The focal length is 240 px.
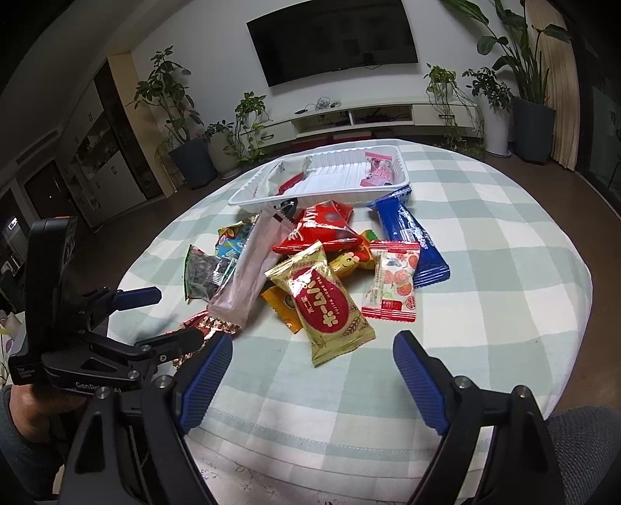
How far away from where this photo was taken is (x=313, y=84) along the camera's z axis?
1.614 metres

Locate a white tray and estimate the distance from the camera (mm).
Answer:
(404, 181), 270 mm

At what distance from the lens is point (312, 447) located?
0.120 m

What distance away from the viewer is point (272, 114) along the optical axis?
1.869m

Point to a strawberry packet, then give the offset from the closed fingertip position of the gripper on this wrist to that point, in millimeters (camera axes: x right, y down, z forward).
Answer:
(392,288), offset (64, -22, 53)

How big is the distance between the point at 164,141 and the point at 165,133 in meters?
0.113

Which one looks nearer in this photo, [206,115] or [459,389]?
[459,389]

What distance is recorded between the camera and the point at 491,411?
0.052m

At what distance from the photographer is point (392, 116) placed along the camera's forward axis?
5.180ft

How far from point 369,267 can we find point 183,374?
0.581 ft

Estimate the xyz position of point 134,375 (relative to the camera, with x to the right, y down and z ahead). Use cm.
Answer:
(-10.0, 6.0, 9.6)

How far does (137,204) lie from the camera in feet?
8.871

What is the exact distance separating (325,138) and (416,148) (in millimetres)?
1649

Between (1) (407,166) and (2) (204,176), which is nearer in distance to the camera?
(1) (407,166)

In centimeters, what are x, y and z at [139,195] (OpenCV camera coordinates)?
(-242.6, -103.8, 258.3)

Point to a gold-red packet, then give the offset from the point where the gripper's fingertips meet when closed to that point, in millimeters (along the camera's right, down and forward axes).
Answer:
(322, 303), offset (7, -12, 38)

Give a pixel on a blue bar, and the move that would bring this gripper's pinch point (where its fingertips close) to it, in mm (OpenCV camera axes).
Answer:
(425, 246), offset (101, -57, 66)

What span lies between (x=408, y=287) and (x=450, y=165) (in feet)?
1.031

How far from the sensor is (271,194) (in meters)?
0.351

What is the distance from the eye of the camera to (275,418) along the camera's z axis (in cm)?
13.9

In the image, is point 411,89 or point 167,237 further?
point 411,89
